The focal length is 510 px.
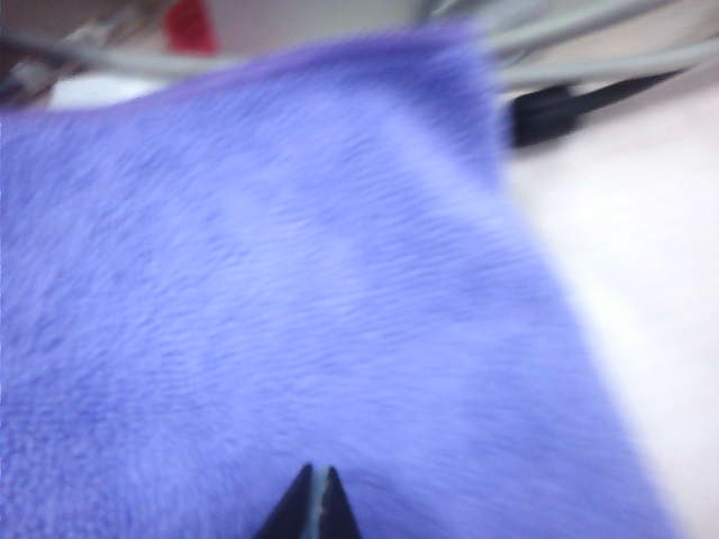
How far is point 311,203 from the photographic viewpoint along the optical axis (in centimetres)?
11.3

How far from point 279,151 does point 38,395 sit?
67 mm

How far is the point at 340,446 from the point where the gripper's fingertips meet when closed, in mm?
10

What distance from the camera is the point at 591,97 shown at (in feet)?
0.512

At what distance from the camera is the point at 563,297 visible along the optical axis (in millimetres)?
117

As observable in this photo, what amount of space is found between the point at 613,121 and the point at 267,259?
124 millimetres

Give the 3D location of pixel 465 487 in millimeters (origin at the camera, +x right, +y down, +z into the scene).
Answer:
(20, 45, 105)

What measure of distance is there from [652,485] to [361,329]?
7.1 cm

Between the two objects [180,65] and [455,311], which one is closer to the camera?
[455,311]

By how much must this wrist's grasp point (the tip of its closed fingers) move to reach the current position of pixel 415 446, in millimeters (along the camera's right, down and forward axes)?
(19, -2, 11)

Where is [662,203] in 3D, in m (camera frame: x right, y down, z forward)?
(0.086, -0.020, 0.151)

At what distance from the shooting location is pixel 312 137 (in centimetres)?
11.5

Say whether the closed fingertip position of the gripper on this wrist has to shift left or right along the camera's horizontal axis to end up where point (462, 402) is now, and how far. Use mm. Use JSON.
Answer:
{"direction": "right", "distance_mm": 29}

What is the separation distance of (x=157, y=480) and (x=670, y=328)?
12.5 cm

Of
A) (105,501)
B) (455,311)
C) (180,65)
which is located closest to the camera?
(105,501)

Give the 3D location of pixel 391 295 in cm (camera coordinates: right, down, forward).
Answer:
(0.5, 0.5, 11.1)

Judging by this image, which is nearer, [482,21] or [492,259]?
[492,259]

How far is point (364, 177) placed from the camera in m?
0.114

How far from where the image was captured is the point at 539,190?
0.497ft

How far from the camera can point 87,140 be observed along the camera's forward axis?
11.1 cm

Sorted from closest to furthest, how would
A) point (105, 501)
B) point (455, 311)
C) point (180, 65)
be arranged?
1. point (105, 501)
2. point (455, 311)
3. point (180, 65)

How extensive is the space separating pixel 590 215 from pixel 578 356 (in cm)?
5.2

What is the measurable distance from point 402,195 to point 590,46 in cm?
10.9

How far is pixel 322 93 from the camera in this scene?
0.115 m

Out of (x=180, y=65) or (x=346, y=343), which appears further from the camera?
(x=180, y=65)

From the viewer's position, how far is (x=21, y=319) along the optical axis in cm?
9.7
